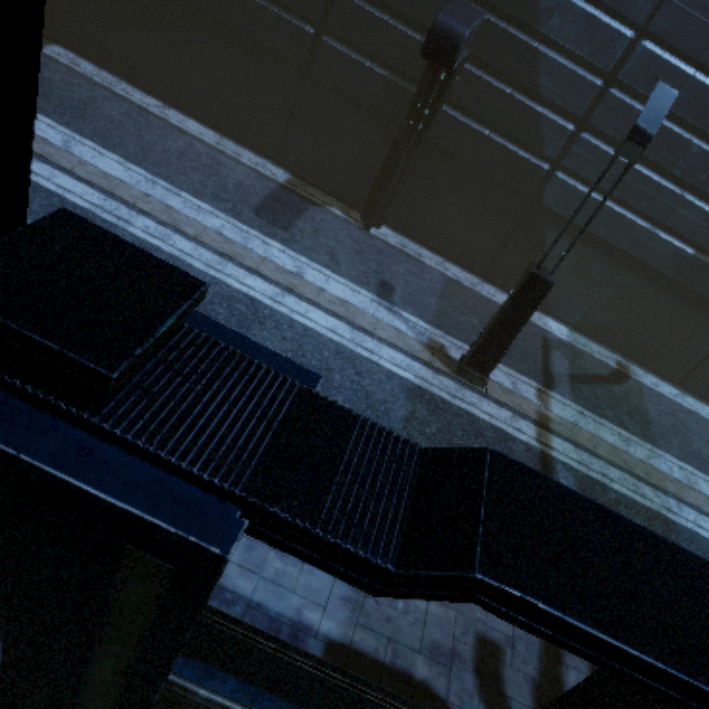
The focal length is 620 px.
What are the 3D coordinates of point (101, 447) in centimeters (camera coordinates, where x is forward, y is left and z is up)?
(320, 131, -51)

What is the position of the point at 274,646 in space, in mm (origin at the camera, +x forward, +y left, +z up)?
(5418, 730, -2714)

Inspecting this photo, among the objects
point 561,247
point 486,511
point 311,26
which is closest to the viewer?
point 486,511

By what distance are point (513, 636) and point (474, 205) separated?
10.6 metres

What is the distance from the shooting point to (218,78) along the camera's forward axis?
15.5 meters

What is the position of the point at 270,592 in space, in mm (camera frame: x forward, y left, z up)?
(6754, 943, -2736)

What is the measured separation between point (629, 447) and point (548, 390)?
207cm

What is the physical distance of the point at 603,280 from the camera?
1551 cm

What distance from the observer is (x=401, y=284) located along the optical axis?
553 inches

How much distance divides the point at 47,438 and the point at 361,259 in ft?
37.5

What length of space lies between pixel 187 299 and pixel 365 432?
137 centimetres

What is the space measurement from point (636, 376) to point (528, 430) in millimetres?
5741

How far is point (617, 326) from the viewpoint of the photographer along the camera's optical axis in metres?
16.0

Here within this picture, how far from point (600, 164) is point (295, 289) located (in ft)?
24.6

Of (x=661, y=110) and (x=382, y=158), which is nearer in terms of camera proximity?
(x=661, y=110)

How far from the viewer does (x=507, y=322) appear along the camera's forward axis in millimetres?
11253

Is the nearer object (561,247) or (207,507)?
(207,507)

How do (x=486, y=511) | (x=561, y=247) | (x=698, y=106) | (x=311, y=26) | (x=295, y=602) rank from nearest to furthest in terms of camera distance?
(x=486, y=511)
(x=295, y=602)
(x=698, y=106)
(x=311, y=26)
(x=561, y=247)

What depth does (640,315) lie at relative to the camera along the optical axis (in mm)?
15696

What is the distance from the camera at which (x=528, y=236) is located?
15.5 meters

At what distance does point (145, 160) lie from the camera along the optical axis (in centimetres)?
1335

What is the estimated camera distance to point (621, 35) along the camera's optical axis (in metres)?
13.0

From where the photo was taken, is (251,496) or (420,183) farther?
(420,183)
